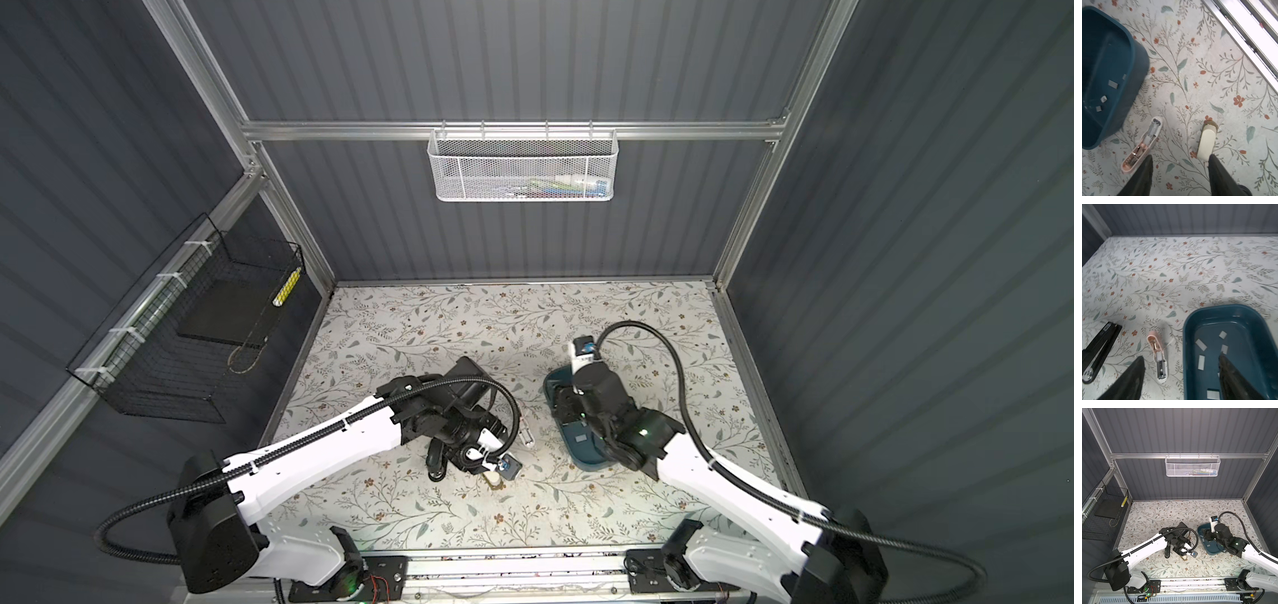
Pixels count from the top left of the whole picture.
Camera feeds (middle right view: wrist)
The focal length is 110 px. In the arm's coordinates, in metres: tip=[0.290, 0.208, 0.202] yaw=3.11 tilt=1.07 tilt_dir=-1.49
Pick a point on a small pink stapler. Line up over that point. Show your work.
Small pink stapler: pixel (1158, 353)
Where the gripper would land: (1197, 371)
Gap right in the picture ≈ -0.092 m
Gap up in the picture ≈ 0.037 m
Picture right, in the arm's axes = (cos(yaw), sin(yaw)) = (cos(3.11), sin(3.11)) = (-1.000, 0.032)
Picture up, in the arm's axes = (-sin(yaw), cos(yaw)) = (-0.032, -1.000)
Move = gap right × picture right + gap up × picture up = -0.092 × (-1.000, 0.032) + 0.037 × (-0.032, -1.000) = (0.091, -0.040) m
Goal = tip + move = (0.290, 0.208) + (0.091, -0.040) = (0.381, 0.168) m
Distance to move = √(0.091² + (-0.040)²) = 0.099 m
Lined up before moving (within 0.02 m)? 0.099 ≥ 0.02, so no
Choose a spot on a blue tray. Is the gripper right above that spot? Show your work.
Blue tray: pixel (1188, 339)
Where the gripper would land: (1197, 371)
Gap right in the picture ≈ -0.013 m
Gap up in the picture ≈ 0.057 m
Picture right, in the arm's axes = (cos(yaw), sin(yaw)) = (cos(3.11), sin(3.11)) = (-1.000, 0.032)
Picture up, in the arm's axes = (-sin(yaw), cos(yaw)) = (-0.032, -1.000)
Move = gap right × picture right + gap up × picture up = -0.013 × (-1.000, 0.032) + 0.057 × (-0.032, -1.000) = (0.011, -0.057) m
Goal = tip + move = (0.290, 0.208) + (0.011, -0.057) = (0.301, 0.151) m
Distance to move = √(0.011² + (-0.057)²) = 0.058 m
Lined up (within 0.02 m)? 0.058 ≥ 0.02, so no
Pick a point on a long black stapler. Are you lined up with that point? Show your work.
Long black stapler: pixel (1093, 351)
Where the gripper would land: (1197, 371)
Gap right in the picture ≈ -0.261 m
Gap up in the picture ≈ 0.044 m
Picture right, in the arm's axes = (cos(yaw), sin(yaw)) = (cos(3.11), sin(3.11)) = (-1.000, 0.032)
Picture up, in the arm's axes = (-sin(yaw), cos(yaw)) = (-0.032, -1.000)
Move = gap right × picture right + gap up × picture up = -0.261 × (-1.000, 0.032) + 0.044 × (-0.032, -1.000) = (0.260, -0.052) m
Goal = tip + move = (0.290, 0.208) + (0.260, -0.052) = (0.550, 0.156) m
Distance to move = √(0.260² + (-0.052)²) = 0.265 m
Lined up (within 0.02 m)? 0.265 ≥ 0.02, so no
